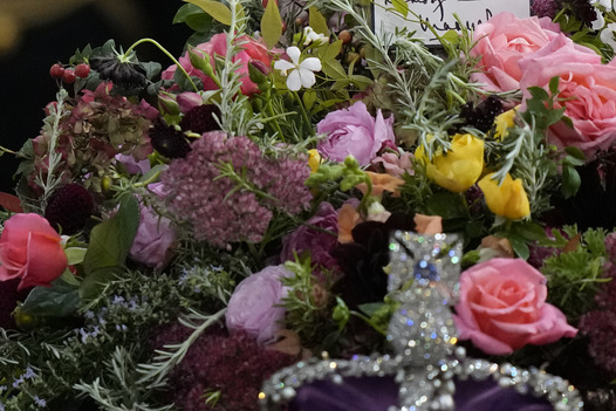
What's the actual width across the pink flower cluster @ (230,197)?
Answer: That'd be about 4 inches.
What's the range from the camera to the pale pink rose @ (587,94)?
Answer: The depth is 40 inches.
